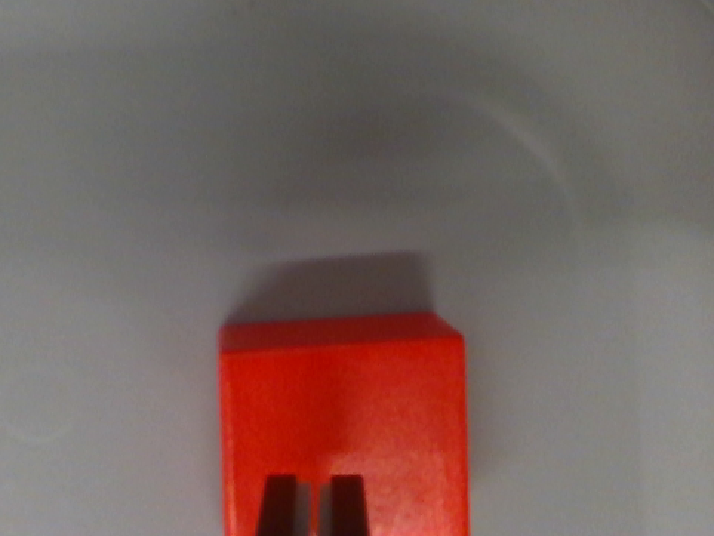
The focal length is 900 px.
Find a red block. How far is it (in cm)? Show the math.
Position in the image: (345, 396)
Edges: (222, 436), (466, 427)
Apparent size = sqrt((466 - 222)^2 + (436 - 427)^2) = 244 px
Actual size: about 4.4 cm
Depth = focal length * actual size / apparent size = 900 * 4.4 / 244 = 16.2 cm
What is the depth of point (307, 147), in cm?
17.4
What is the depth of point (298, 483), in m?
0.147
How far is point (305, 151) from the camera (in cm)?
17.4
